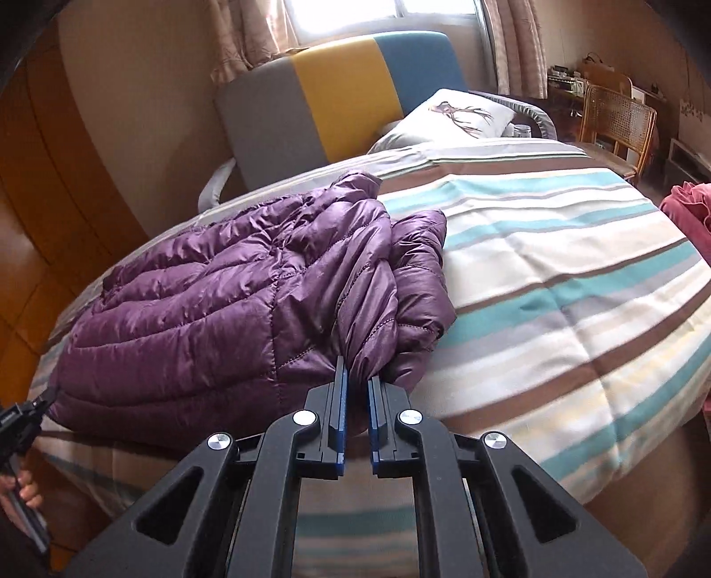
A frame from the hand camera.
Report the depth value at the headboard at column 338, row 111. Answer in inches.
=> 36.9 inches
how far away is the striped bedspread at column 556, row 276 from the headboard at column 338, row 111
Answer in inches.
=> 42.5 inches
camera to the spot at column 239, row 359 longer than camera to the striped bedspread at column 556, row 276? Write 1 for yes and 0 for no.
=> 0
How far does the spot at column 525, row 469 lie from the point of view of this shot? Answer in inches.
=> 2.0 inches
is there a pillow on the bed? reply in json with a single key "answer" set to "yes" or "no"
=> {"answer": "yes"}
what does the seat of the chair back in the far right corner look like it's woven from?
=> cane or rattan
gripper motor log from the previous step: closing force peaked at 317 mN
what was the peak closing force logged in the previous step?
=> the closing force peaked at 317 mN.
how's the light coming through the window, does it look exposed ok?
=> very bright, overexposed
